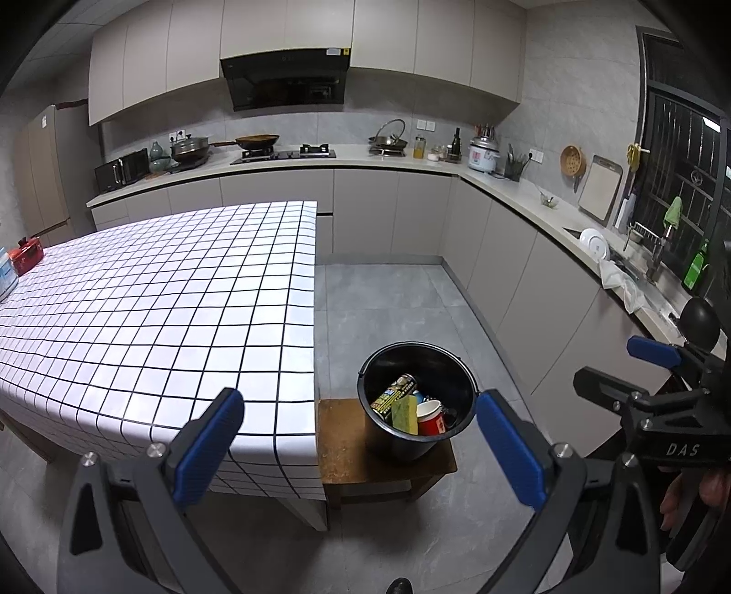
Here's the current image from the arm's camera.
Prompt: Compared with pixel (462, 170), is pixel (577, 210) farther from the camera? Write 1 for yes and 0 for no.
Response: 0

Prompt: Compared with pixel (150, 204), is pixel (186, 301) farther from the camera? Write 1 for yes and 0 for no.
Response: 0

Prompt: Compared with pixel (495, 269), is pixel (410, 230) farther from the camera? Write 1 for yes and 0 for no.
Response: 1

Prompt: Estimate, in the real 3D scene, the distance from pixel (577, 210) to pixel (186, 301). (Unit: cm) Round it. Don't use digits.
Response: one hundred ninety-five centimetres

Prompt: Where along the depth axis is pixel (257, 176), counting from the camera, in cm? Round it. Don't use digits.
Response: one hundred fifty-nine centimetres

